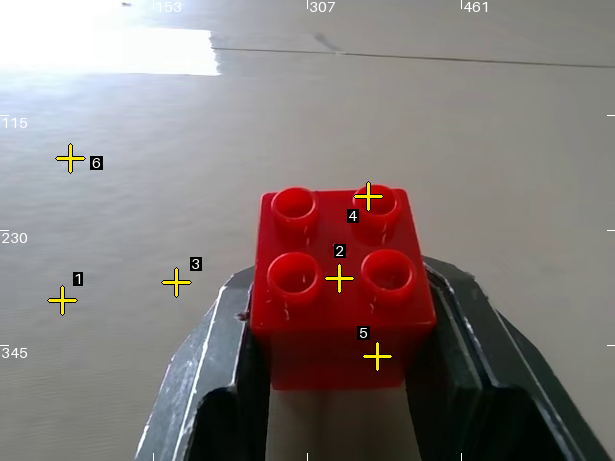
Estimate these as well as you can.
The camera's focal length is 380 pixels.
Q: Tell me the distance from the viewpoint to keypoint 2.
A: around 6.9 centimetres
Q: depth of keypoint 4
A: around 7.7 centimetres
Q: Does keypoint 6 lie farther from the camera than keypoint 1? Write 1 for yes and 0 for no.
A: 1
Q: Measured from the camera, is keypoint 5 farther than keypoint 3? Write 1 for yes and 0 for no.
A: 0
